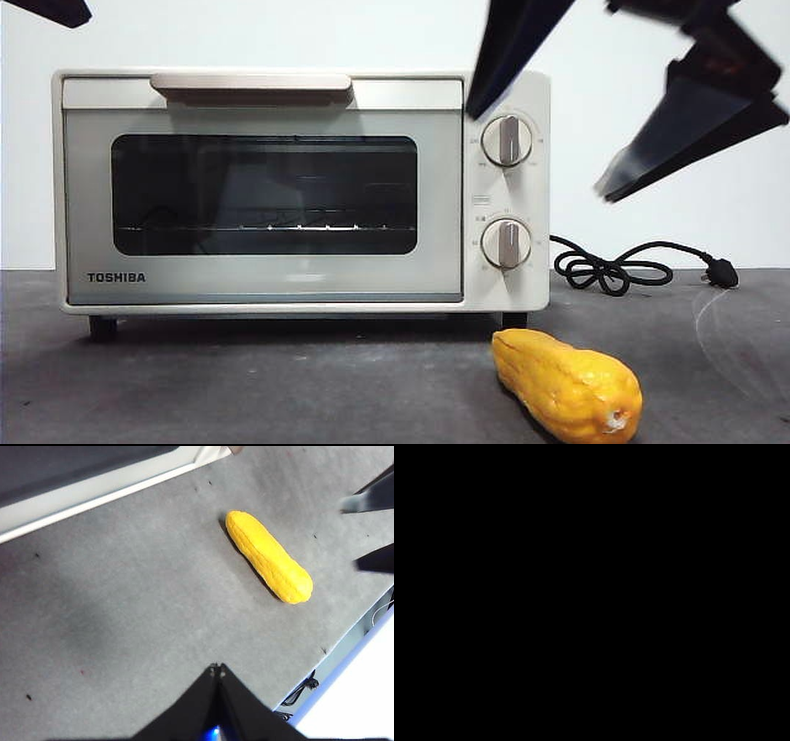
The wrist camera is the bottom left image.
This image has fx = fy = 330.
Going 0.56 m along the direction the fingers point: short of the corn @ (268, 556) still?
No
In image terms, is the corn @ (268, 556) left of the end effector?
No
